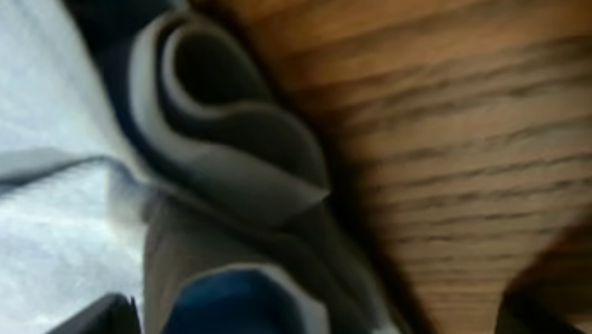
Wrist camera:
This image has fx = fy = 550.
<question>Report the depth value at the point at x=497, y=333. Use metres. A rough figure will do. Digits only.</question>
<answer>0.10</answer>
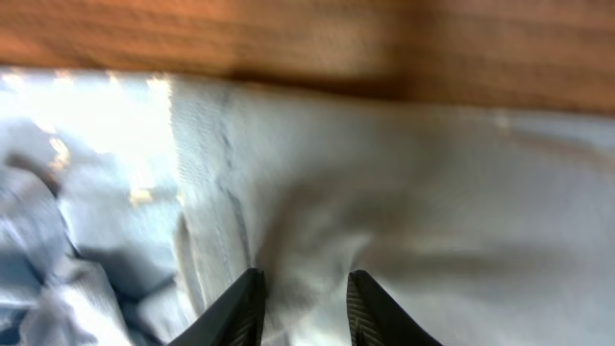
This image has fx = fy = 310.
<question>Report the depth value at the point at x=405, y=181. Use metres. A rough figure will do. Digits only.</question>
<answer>0.10</answer>
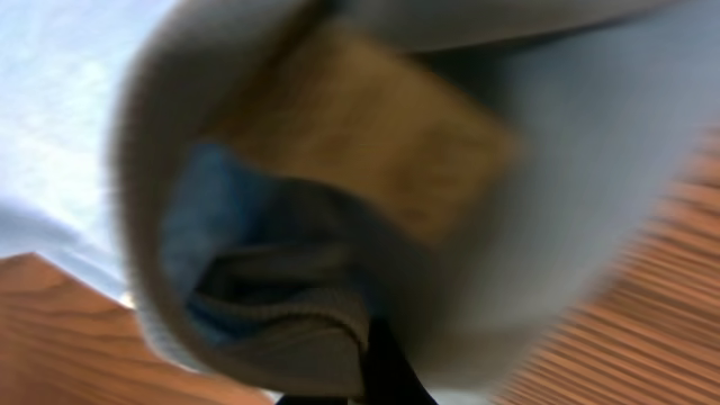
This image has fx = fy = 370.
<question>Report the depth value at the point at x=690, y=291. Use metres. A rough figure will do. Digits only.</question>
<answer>0.09</answer>
